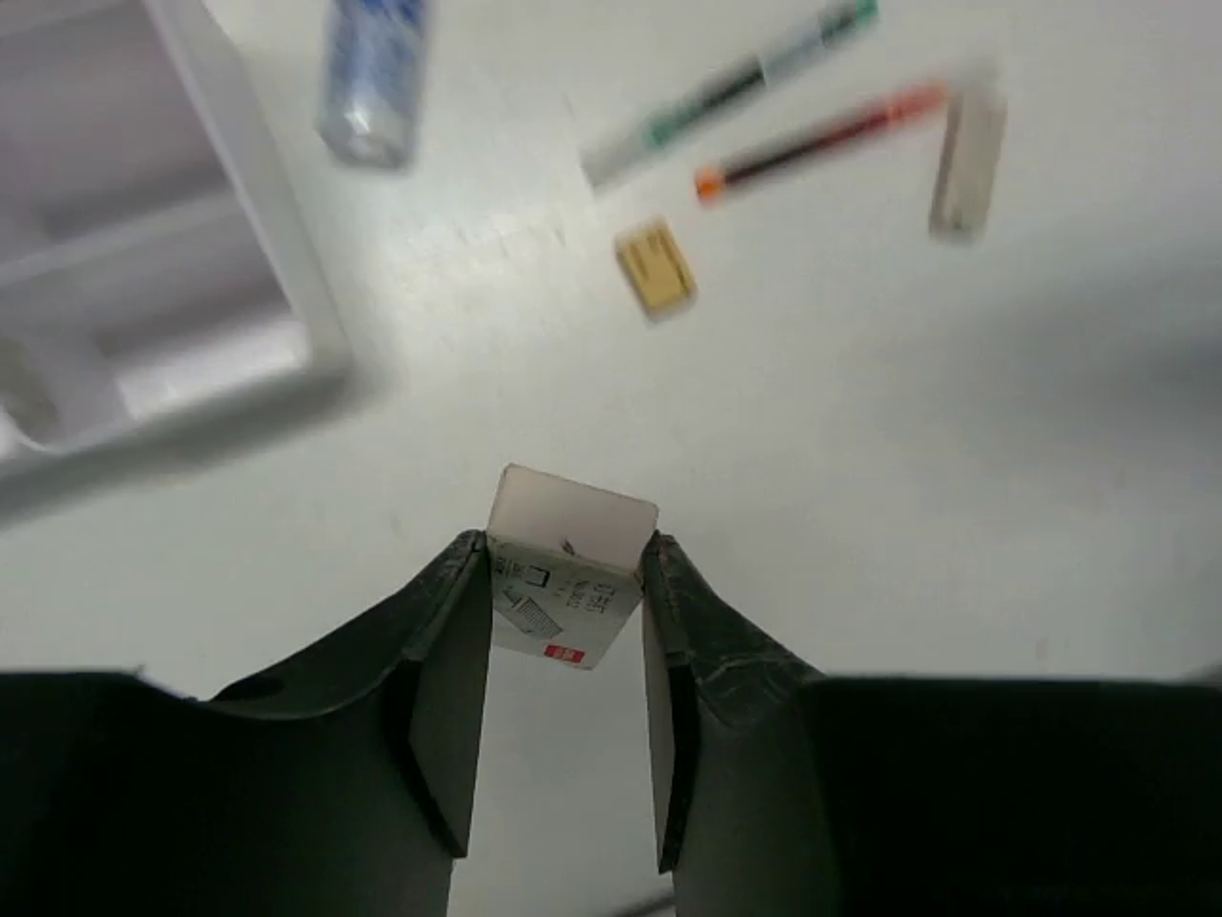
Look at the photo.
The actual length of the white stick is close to 6.8 cm.
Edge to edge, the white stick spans 2.3 cm.
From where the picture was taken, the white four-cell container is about 30.0 cm away.
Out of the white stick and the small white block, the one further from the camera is the white stick.
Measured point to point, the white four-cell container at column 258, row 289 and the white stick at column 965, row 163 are 30.3 cm apart.
